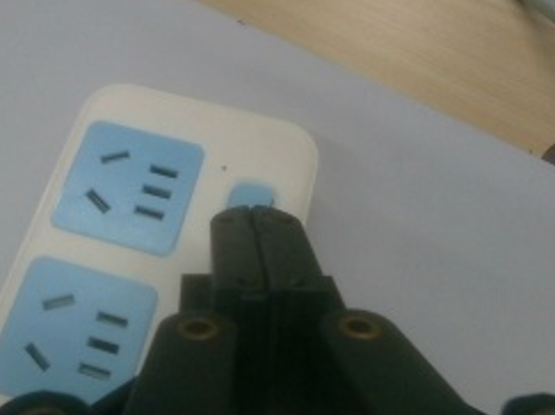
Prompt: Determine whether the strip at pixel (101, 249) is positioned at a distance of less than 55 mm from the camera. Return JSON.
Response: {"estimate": false}

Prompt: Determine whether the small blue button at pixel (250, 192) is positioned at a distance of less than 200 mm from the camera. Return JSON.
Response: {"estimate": true}

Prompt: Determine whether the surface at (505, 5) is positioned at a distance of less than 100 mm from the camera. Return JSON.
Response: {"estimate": false}

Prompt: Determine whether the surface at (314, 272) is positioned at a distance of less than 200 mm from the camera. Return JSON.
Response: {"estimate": true}

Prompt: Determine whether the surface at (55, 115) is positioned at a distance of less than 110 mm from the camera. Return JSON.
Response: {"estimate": false}

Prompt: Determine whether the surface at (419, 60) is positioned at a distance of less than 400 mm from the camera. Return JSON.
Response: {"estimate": true}

